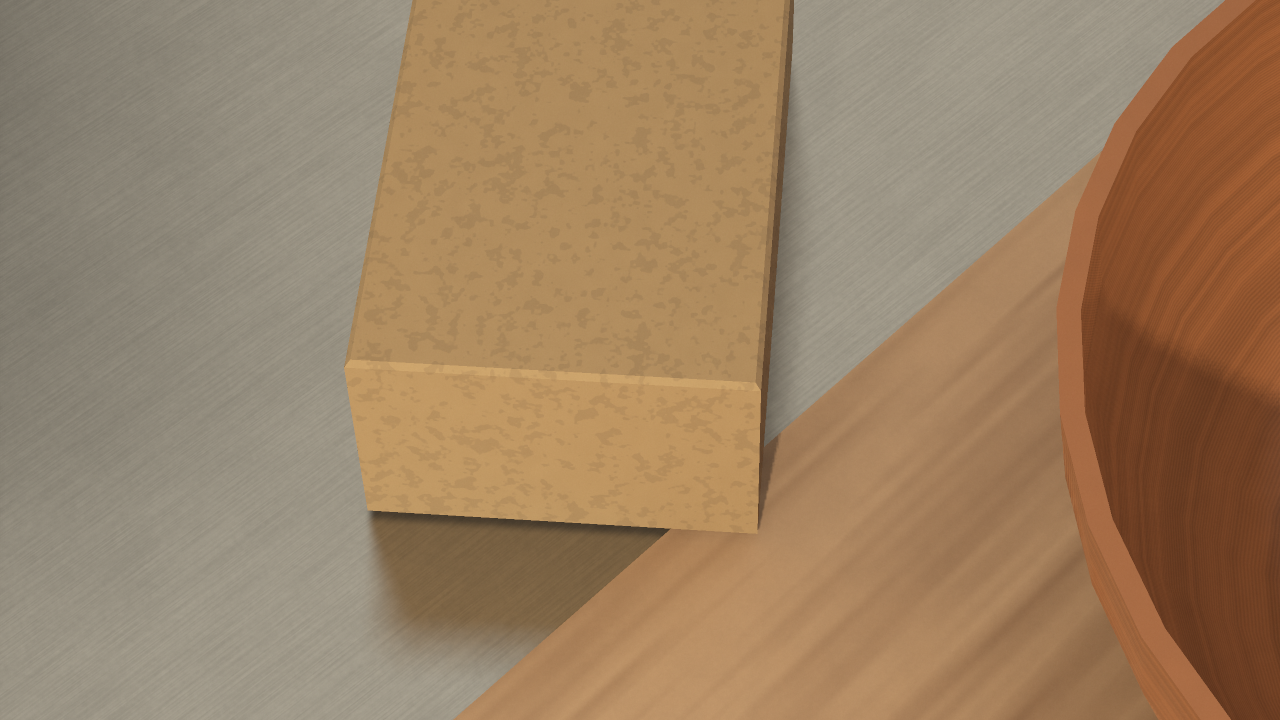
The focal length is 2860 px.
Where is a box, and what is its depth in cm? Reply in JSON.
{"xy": [575, 263], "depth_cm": 39.5}
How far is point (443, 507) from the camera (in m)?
0.41
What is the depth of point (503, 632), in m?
0.40
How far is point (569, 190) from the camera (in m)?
0.40
